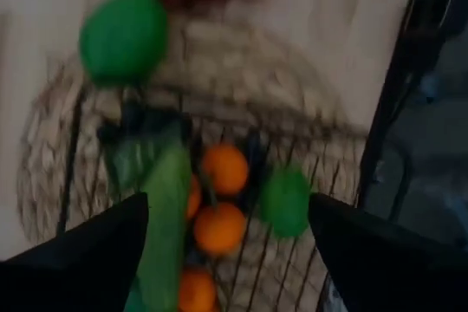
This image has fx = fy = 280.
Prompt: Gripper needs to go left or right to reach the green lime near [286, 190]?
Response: Right

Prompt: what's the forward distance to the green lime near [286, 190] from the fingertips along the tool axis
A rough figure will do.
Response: 5 inches

